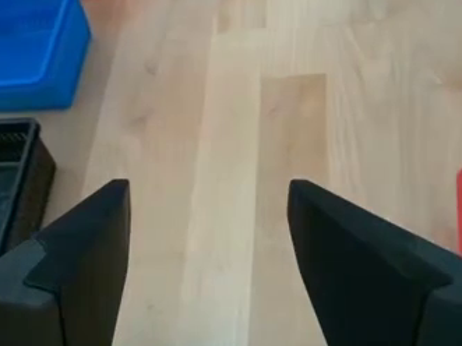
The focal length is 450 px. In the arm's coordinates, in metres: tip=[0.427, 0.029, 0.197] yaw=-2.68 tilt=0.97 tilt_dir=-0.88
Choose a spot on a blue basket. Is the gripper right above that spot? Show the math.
Blue basket: pixel (0, 59)
Where the gripper would land: (296, 334)
Gap right in the picture ≈ -0.253 m
Gap up in the picture ≈ 0.269 m
Picture right, in the arm's axes = (cos(yaw), sin(yaw)) = (cos(-2.68), sin(-2.68)) = (-0.895, -0.445)
Picture up, in the arm's axes = (-sin(yaw), cos(yaw)) = (0.445, -0.895)
Move = gap right × picture right + gap up × picture up = -0.253 × (-0.895, -0.445) + 0.269 × (0.445, -0.895) = (0.346, -0.128) m
Target = tip + move = (0.427, 0.029) + (0.346, -0.128) = (0.773, -0.099) m
Length of the move = √(0.346² + (-0.128)²) = 0.369 m
Lined up (within 0.02 m)? 0.369 ≥ 0.02, so no
